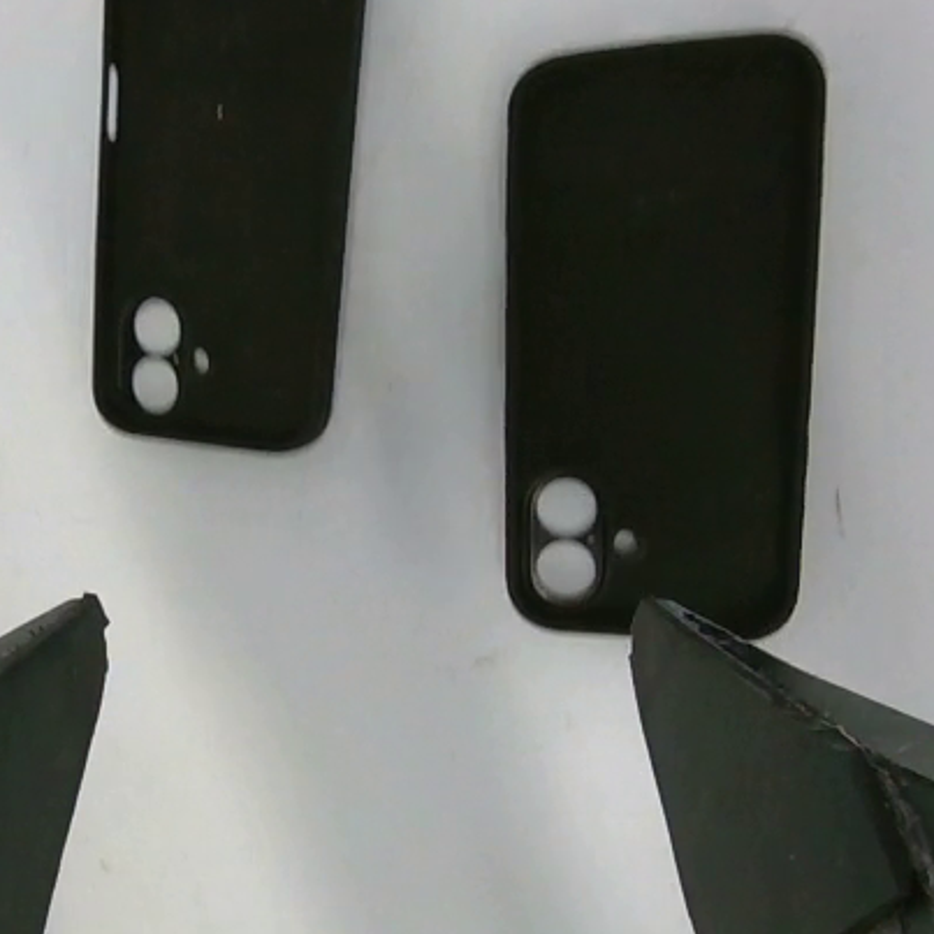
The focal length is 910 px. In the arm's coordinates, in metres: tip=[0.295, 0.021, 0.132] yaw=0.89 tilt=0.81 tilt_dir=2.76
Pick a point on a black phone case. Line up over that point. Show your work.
Black phone case: at (666, 163)
Spot straight below the gripper: (497, 526)
Error right in the picture ≈ 0.044 m
Error up in the picture ≈ 0.095 m
Picture right, in the arm's axes = (cos(yaw), sin(yaw)) = (cos(0.89), sin(0.89)) = (0.629, 0.777)
Picture up, in the arm's axes = (-sin(yaw), cos(yaw)) = (-0.777, 0.629)
Move = error right · picture right + error up · picture up = 0.044 · (0.629, 0.777) + 0.095 · (-0.777, 0.629) = (-0.046, 0.094) m
New position = tip + move = (0.295, 0.021) + (-0.046, 0.094) = (0.249, 0.115) m
Length of the move = √((-0.046)² + 0.094²) = 0.105 m
Lined up before moving (within 0.02 m)? 0.105 ≥ 0.02, so no
